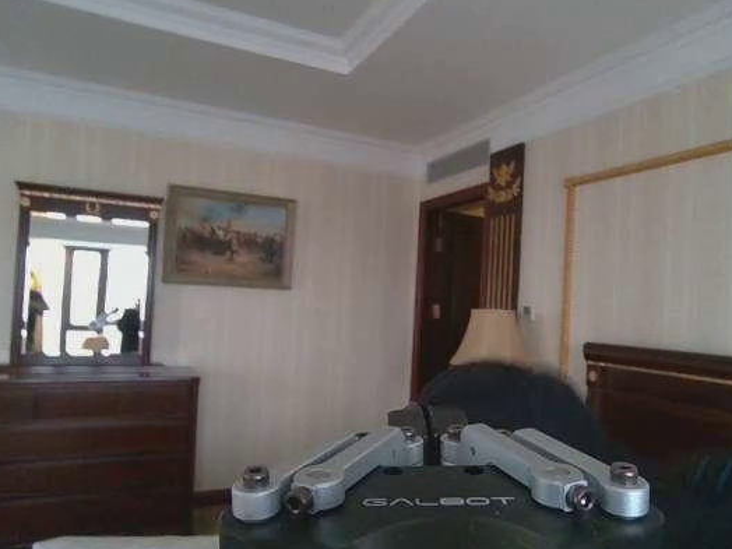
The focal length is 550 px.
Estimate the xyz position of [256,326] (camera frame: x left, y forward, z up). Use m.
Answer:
(0.700, 3.564, -0.334)

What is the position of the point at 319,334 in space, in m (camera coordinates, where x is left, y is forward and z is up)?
(0.312, 3.731, -0.408)

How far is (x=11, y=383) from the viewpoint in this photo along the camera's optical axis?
262.1 centimetres

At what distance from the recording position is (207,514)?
324.0cm

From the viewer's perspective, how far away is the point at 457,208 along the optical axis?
368.2 centimetres

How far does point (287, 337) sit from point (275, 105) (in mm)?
1455

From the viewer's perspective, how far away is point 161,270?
3337 millimetres

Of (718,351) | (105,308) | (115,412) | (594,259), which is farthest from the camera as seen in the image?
(105,308)

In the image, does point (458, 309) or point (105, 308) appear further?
point (458, 309)

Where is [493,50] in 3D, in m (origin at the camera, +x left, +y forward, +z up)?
(-0.580, 2.486, 1.011)

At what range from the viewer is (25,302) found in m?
3.026

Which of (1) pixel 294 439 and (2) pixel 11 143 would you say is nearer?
(2) pixel 11 143

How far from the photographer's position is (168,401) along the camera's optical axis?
289.6 centimetres

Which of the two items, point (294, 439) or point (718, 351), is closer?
point (718, 351)

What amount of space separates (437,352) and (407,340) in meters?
0.257

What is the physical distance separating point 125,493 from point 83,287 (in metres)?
1.158

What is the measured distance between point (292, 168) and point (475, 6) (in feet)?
6.011

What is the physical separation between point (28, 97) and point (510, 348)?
9.510ft

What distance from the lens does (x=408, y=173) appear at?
4.041 meters

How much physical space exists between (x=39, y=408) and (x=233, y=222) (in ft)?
4.855

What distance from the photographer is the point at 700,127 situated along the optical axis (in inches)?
81.35

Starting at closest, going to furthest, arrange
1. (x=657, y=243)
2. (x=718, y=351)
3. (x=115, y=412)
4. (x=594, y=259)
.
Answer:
(x=718, y=351) → (x=657, y=243) → (x=594, y=259) → (x=115, y=412)

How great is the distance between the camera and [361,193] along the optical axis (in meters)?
3.888
